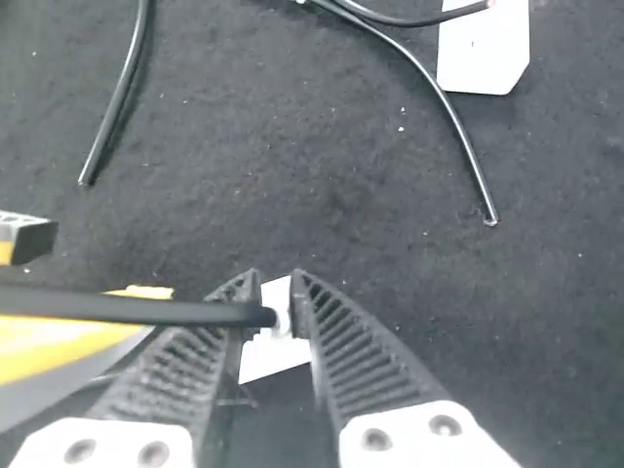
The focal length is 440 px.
The surface at (478, 132) sits 7 inches from the camera.
A string stretched from the surface at (61, 190) to the surface at (473, 329) would measure 7 inches.
The real-world distance between the surface at (426, 357) and the surface at (621, 350) is approximately 3 inches.
